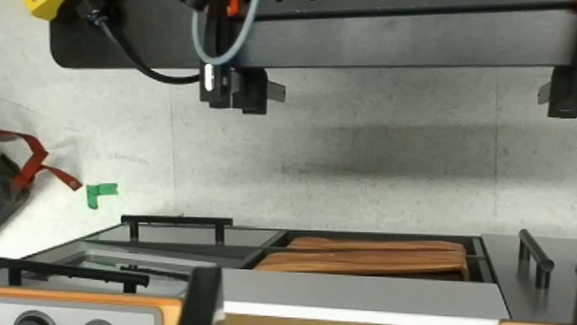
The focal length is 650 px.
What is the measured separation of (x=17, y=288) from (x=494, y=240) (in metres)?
0.762

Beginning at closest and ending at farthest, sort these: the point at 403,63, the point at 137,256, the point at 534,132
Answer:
the point at 403,63
the point at 137,256
the point at 534,132

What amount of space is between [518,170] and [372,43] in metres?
0.775

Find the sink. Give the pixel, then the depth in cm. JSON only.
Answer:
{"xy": [357, 294], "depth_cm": 75.9}

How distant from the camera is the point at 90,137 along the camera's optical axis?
1.387 metres

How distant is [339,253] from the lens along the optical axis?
1035 millimetres

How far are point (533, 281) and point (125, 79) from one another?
90.6cm

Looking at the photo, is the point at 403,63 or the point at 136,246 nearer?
the point at 403,63

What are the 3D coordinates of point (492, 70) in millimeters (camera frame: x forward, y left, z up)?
(1193, -367, 164)

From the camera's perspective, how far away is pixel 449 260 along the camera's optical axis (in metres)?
0.937

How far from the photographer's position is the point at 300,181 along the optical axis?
4.246ft

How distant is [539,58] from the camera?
1.606 ft

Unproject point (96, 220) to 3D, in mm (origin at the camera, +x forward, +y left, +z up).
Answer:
(1400, 415, -127)

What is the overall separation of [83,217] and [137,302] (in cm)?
74.5

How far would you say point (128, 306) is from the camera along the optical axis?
0.711 metres

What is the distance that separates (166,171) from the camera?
4.448 feet

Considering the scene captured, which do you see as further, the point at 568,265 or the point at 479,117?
the point at 479,117

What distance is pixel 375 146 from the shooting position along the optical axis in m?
1.256
